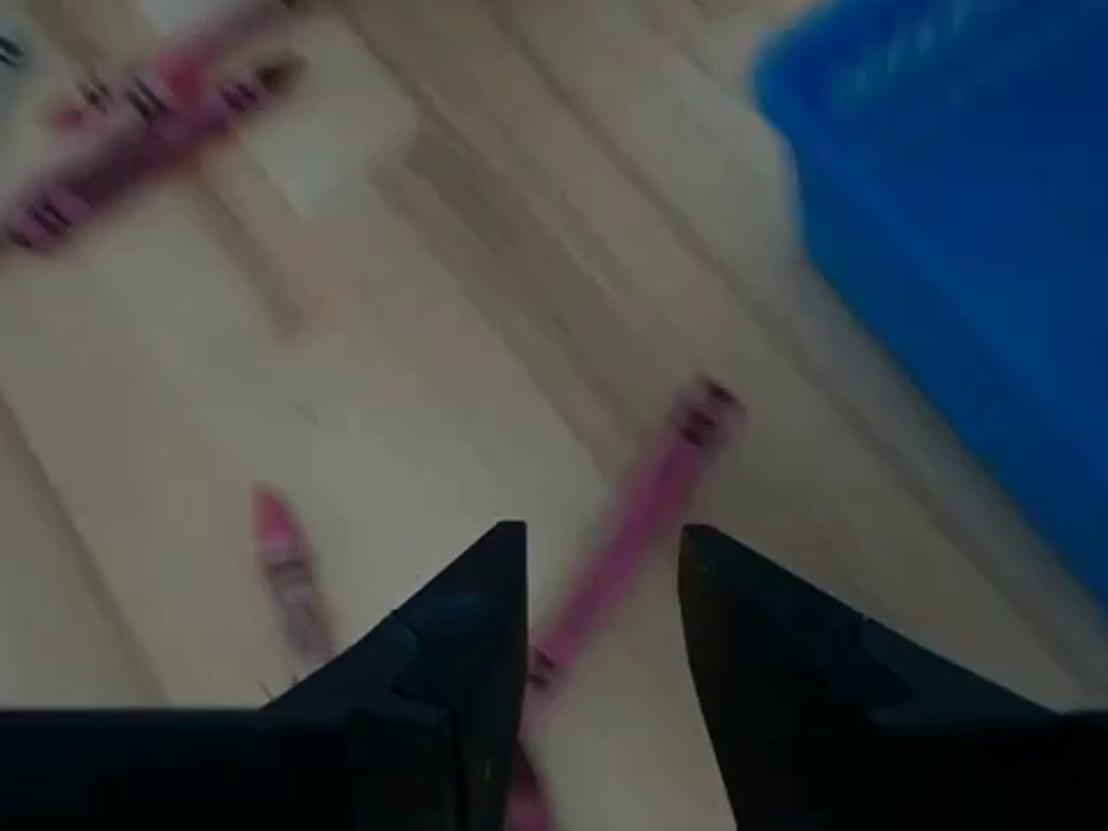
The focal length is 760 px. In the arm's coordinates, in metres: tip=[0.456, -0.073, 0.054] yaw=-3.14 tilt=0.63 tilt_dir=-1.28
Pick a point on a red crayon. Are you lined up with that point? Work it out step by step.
Red crayon: pixel (292, 566)
Spot straight below the gripper: (640, 566)
Gap right in the picture ≈ -0.079 m
Gap up in the picture ≈ 0.000 m
Picture right, in the arm's axes = (cos(yaw), sin(yaw)) = (cos(-3.14), sin(-3.14)) = (-1.000, -0.002)
Picture up, in the arm's axes = (-sin(yaw), cos(yaw)) = (0.002, -1.000)
Move = gap right × picture right + gap up × picture up = -0.079 × (-1.000, -0.002) + 0.000 × (0.002, -1.000) = (0.079, 0.000) m
New position = tip + move = (0.456, -0.073) + (0.079, 0.000) = (0.535, -0.073) m
Distance to move = √(0.079² + 0.000²) = 0.079 m
Lined up (within 0.02 m)? 0.079 ≥ 0.02, so no
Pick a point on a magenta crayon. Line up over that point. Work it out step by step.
Magenta crayon: pixel (638, 520)
Spot straight below the gripper: (640, 566)
Gap right in the picture ≈ 0.000 m
Gap up in the picture ≈ 0.009 m
Picture right, in the arm's axes = (cos(yaw), sin(yaw)) = (cos(-3.14), sin(-3.14)) = (-1.000, -0.002)
Picture up, in the arm's axes = (-sin(yaw), cos(yaw)) = (0.002, -1.000)
Move = gap right × picture right + gap up × picture up = 0.000 × (-1.000, -0.002) + 0.009 × (0.002, -1.000) = (0.000, -0.009) m
New position = tip + move = (0.456, -0.073) + (0.000, -0.009) = (0.456, -0.082) m
Distance to move = √(0.000² + (-0.009)²) = 0.009 m
Lined up before moving (within 0.02 m)? 0.009 < 0.02, so yes
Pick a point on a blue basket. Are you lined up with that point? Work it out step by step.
Blue basket: pixel (1065, 257)
Spot straight below the gripper: (640, 566)
Gap right in the picture ≈ 0.093 m
Gap up in the picture ≈ 0.064 m
Picture right, in the arm's axes = (cos(yaw), sin(yaw)) = (cos(-3.14), sin(-3.14)) = (-1.000, -0.002)
Picture up, in the arm's axes = (-sin(yaw), cos(yaw)) = (0.002, -1.000)
Move = gap right × picture right + gap up × picture up = 0.093 × (-1.000, -0.002) + 0.064 × (0.002, -1.000) = (-0.093, -0.064) m
New position = tip + move = (0.456, -0.073) + (-0.093, -0.064) = (0.363, -0.137) m
Distance to move = √((-0.093)² + (-0.064)²) = 0.113 m
Lined up (within 0.02 m)? 0.113 ≥ 0.02, so no
